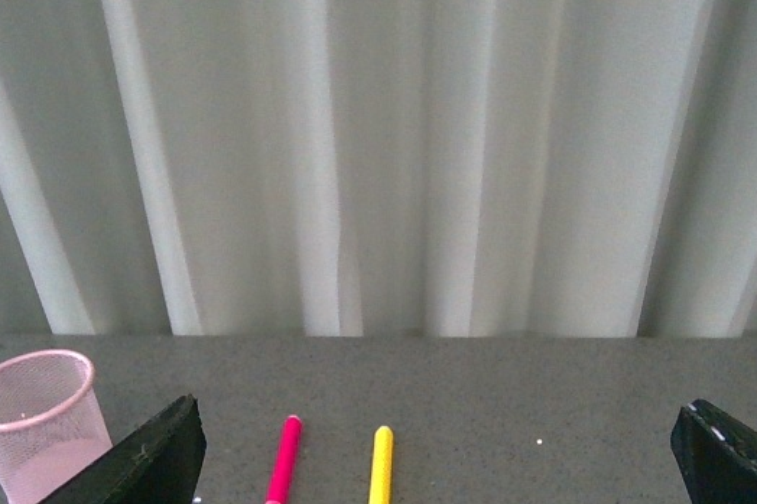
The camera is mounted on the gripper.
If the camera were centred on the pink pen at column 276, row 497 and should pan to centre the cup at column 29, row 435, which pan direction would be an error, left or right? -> right
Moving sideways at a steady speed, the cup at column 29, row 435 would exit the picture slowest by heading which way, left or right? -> right
